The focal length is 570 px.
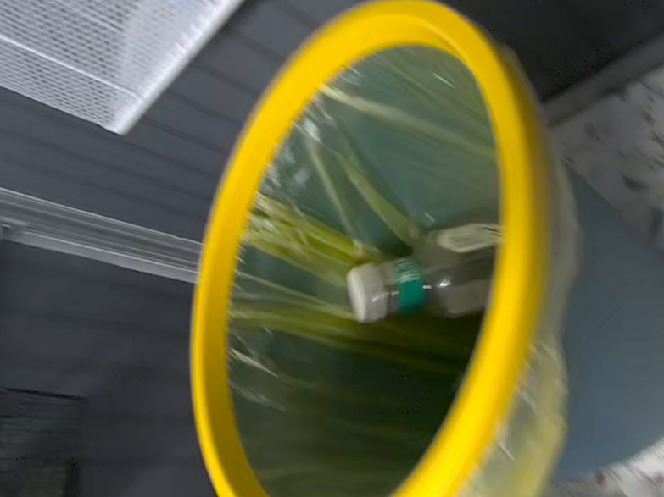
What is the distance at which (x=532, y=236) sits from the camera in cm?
20.3

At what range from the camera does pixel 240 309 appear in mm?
412

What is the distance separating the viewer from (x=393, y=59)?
13.17 inches

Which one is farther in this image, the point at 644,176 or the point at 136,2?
the point at 644,176

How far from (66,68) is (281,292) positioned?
0.178 m

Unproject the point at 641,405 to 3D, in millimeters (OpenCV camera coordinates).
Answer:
(200, 95, 331)

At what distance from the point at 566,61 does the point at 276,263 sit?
1.152 ft

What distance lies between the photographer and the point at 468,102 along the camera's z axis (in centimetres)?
33.4

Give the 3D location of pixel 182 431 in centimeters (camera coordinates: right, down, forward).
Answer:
(-20.6, 25.3, 87.3)

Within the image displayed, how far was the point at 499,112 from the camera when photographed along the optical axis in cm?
22.7

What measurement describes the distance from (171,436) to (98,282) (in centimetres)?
22.4

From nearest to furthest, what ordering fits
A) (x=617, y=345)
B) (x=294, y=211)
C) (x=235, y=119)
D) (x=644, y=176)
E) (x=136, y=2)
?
(x=617, y=345), (x=136, y=2), (x=294, y=211), (x=644, y=176), (x=235, y=119)

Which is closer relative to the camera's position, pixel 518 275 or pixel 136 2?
pixel 518 275

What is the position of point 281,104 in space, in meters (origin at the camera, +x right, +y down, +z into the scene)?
(-0.027, -0.083, 0.389)

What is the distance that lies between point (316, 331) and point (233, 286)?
0.065 metres

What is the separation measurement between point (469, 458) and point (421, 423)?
227mm

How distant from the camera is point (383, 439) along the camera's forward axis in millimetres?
394

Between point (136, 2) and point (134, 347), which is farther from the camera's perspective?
point (134, 347)

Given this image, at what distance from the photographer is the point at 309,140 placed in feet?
1.315

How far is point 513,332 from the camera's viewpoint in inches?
7.80

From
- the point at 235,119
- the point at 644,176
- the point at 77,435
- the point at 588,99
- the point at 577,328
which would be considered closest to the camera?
the point at 577,328

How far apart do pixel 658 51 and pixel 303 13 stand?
318mm

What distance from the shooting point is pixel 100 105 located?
431mm
